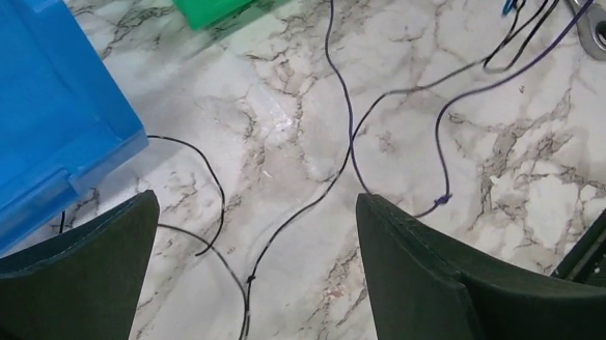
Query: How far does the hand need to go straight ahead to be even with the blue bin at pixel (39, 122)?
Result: 8.1 cm
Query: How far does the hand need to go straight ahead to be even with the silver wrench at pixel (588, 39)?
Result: 21.0 cm
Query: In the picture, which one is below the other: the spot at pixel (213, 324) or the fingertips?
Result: the spot at pixel (213, 324)
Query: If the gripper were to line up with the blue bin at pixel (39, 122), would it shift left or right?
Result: left
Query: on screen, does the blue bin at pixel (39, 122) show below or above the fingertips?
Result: above
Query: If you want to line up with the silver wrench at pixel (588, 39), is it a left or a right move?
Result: right
